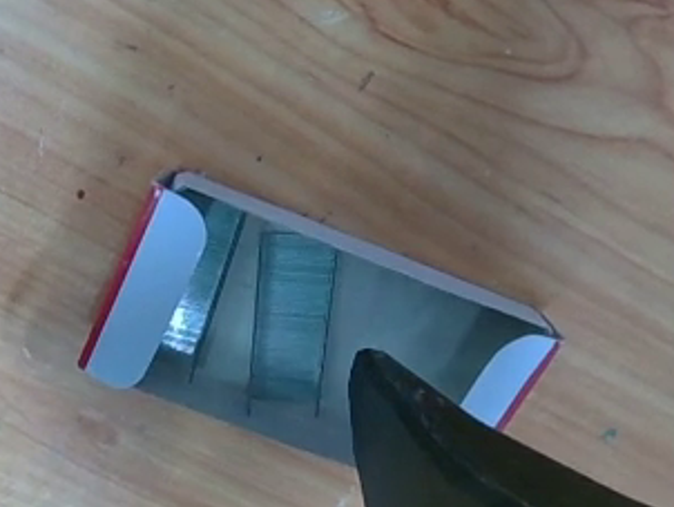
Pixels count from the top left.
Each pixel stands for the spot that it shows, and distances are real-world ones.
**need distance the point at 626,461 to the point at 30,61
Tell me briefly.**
I'd say 0.131 meters.

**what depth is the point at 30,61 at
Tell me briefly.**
About 0.132 meters from the camera.

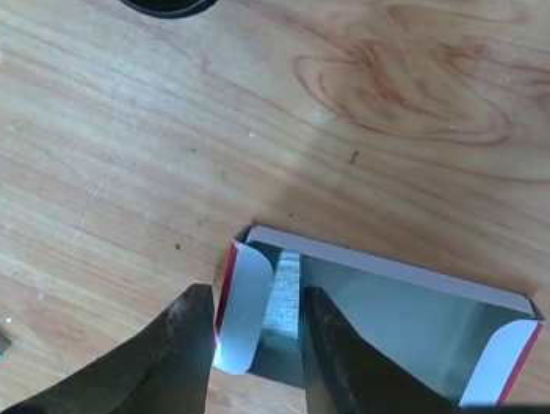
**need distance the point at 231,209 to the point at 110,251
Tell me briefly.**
I'd say 0.036 meters.

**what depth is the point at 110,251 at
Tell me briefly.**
About 0.158 meters from the camera.

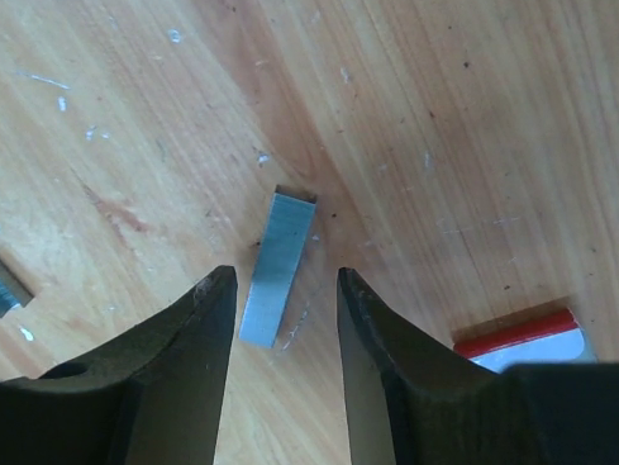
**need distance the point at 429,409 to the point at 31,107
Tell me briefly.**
I'd say 0.141 meters.

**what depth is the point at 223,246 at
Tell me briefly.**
About 0.157 meters from the camera.

